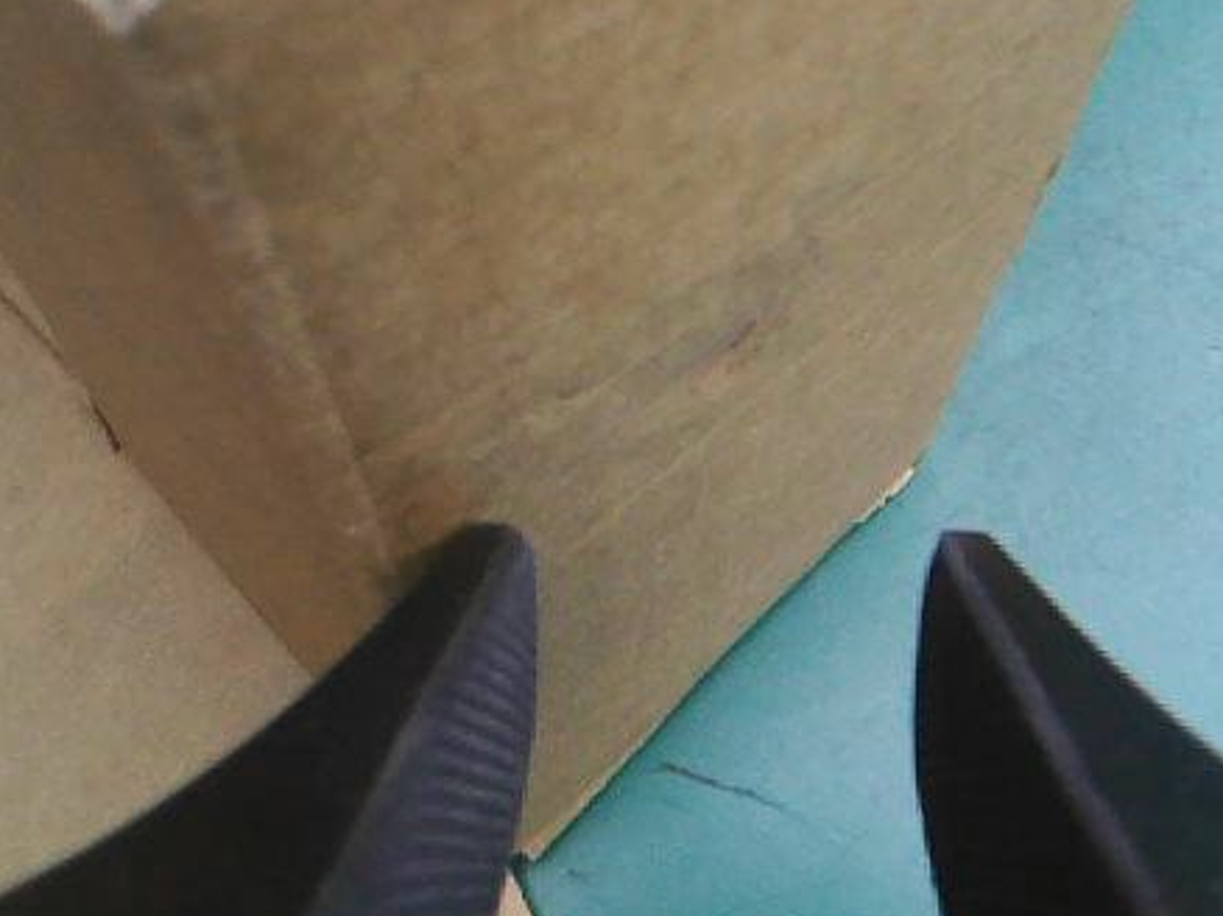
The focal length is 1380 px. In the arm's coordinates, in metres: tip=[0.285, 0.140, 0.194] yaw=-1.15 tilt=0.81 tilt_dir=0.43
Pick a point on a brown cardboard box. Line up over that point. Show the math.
Brown cardboard box: pixel (565, 182)
Spot straight below the gripper: (712, 769)
Error right in the image ≈ -0.013 m
Error up in the image ≈ 0.023 m
Image right, in the arm's axes = (cos(yaw), sin(yaw)) = (cos(-1.15), sin(-1.15)) = (0.408, -0.913)
Image up, in the arm's axes = (-sin(yaw), cos(yaw)) = (0.913, 0.408)
Move = error right × image right + error up × image up = -0.013 × (0.408, -0.913) + 0.023 × (0.913, 0.408) = (0.016, 0.021) m
Target = tip + move = (0.285, 0.140) + (0.016, 0.021) = (0.301, 0.161) m
Distance to move = √(0.016² + 0.021²) = 0.026 m
Lined up to begin with (within 0.02 m)? 0.026 ≥ 0.02, so no
